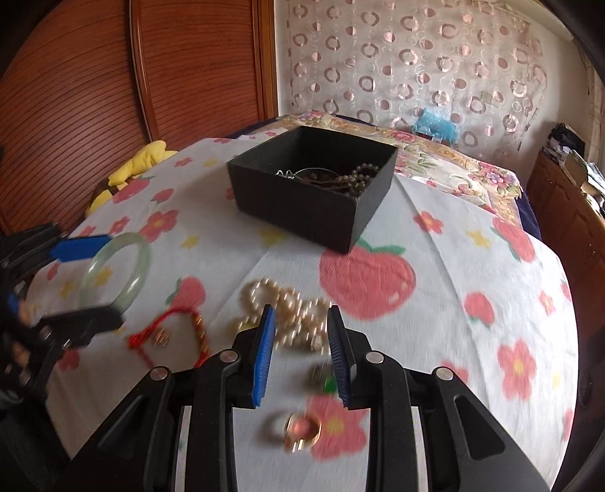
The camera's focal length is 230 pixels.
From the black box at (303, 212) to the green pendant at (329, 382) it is 0.13 m.
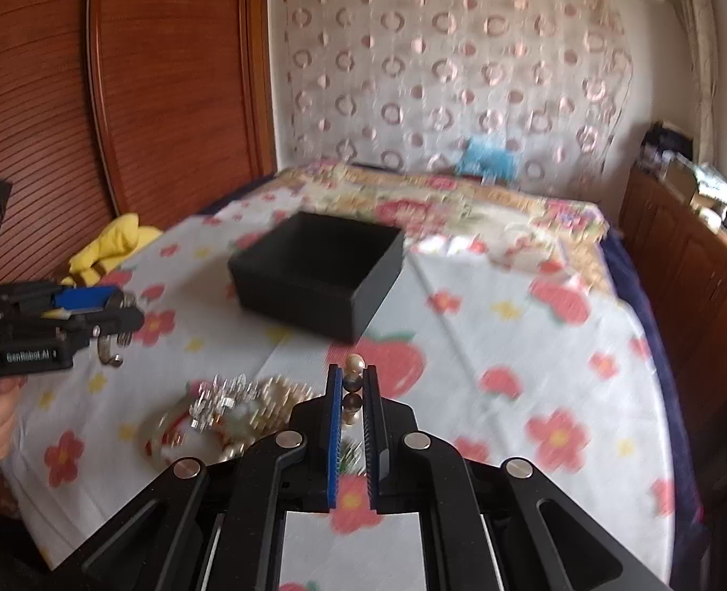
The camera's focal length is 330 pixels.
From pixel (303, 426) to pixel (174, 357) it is 0.23 m.
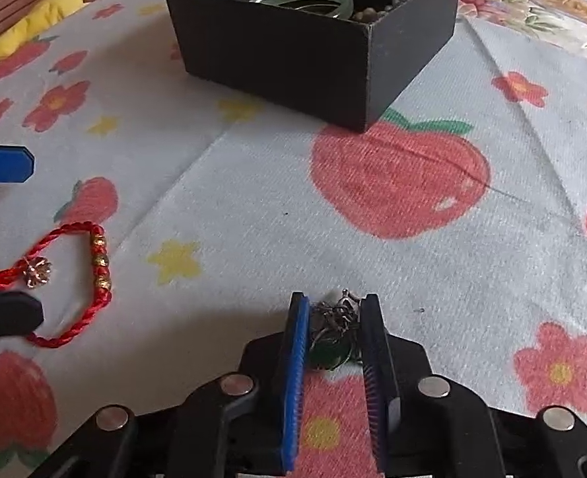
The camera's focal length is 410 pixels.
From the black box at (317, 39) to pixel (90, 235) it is 0.13 m.
